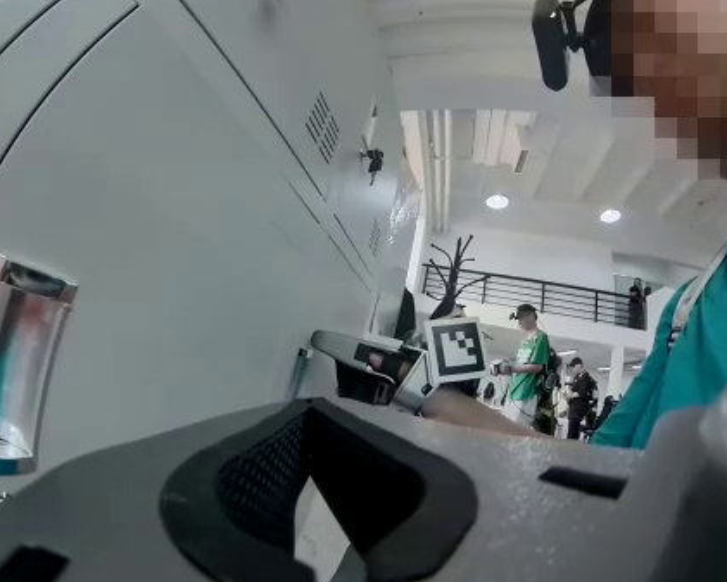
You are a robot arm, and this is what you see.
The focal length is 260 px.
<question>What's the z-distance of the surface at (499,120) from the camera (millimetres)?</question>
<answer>3919 mm</answer>
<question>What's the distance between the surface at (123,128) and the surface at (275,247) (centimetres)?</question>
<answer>16.0 cm</answer>
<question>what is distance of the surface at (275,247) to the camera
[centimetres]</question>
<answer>23.1 cm</answer>
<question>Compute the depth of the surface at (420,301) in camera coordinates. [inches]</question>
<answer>284.8 in</answer>
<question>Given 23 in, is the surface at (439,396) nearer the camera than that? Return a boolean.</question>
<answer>True</answer>
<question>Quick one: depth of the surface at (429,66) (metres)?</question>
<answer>1.204 m</answer>
